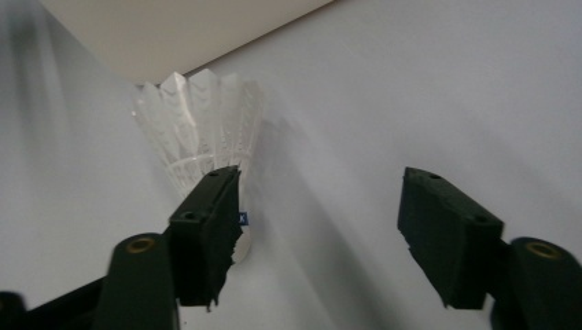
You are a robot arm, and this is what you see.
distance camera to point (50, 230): 0.162m
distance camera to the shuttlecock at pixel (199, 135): 0.111m
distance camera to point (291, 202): 0.147m
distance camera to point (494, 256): 0.068m
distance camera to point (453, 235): 0.071m
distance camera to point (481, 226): 0.067m
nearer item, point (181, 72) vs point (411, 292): point (411, 292)
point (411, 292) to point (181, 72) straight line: 0.173m
